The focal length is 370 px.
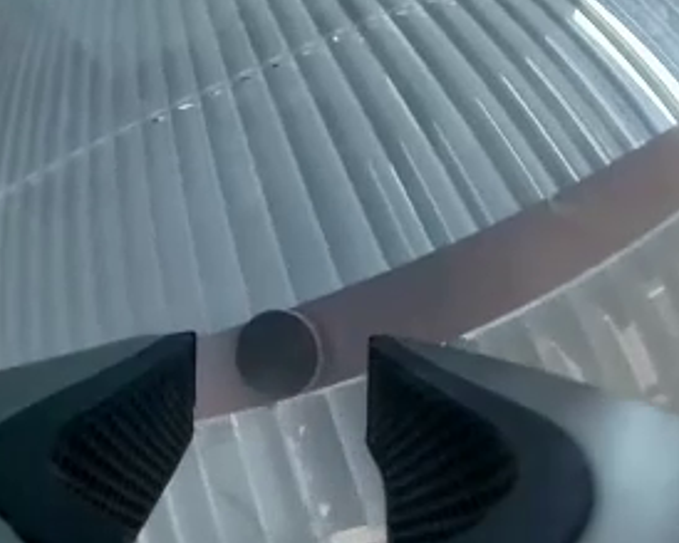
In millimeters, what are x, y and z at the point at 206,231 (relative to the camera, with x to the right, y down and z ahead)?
(-71, -19, 193)

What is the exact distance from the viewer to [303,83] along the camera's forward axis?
8.13 inches

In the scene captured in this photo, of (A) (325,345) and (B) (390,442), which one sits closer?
(B) (390,442)

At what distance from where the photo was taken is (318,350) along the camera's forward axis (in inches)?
6.09

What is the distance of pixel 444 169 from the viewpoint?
17.9cm

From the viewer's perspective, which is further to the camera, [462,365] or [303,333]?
[303,333]

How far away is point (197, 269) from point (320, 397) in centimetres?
9.0

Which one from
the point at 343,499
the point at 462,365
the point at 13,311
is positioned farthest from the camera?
the point at 13,311

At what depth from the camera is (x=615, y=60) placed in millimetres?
173

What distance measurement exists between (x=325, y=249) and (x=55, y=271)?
17.5 centimetres

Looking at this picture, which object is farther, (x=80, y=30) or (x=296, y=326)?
(x=80, y=30)

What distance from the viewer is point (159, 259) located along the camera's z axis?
194 mm

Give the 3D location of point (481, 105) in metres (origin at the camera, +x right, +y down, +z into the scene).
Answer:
(0.078, -0.083, 0.183)

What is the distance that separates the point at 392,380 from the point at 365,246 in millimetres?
97

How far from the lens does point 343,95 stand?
0.654 ft

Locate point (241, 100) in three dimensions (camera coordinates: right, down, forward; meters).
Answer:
(-0.060, -0.105, 0.211)

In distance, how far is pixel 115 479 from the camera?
6.6 cm

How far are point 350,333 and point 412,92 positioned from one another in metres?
0.13

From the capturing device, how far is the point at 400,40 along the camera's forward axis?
0.20m

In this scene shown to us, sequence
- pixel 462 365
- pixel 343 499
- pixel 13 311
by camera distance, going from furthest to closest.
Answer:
pixel 13 311 → pixel 343 499 → pixel 462 365

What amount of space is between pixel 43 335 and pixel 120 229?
8.3cm

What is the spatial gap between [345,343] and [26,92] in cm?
36.7

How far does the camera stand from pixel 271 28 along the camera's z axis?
22.2 centimetres
